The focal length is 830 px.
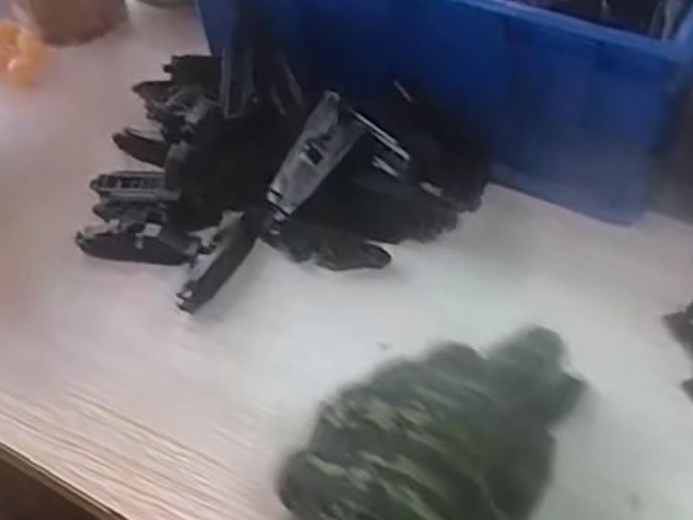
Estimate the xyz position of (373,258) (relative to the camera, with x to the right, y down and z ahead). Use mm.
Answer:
(16, -1, 486)

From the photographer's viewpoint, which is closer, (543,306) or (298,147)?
(543,306)

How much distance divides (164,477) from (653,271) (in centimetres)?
28.8

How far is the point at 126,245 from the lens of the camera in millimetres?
507

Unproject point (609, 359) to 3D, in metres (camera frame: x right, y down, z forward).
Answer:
(0.138, 0.052, 0.437)

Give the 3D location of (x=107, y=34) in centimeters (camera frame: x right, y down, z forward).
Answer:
(-19.1, -18.1, 66.6)

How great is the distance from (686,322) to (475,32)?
0.643 ft

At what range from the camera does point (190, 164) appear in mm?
516

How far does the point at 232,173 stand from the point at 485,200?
159mm

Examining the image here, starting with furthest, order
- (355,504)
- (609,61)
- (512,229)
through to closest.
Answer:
(512,229) > (609,61) > (355,504)

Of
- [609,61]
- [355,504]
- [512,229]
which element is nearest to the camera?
[355,504]

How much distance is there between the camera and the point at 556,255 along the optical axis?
18.88 inches

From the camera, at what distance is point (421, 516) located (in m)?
0.330

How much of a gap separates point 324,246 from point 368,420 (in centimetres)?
16.0

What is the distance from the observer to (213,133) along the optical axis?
0.525 metres

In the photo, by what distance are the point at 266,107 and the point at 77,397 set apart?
0.212m

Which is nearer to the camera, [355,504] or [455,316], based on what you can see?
[355,504]

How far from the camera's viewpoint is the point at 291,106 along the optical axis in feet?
1.749

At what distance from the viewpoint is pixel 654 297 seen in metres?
0.459

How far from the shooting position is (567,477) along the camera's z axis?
398 millimetres

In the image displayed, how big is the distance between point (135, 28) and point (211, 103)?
18.6cm

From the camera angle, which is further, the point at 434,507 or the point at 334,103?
the point at 334,103

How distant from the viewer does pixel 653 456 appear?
40.4cm
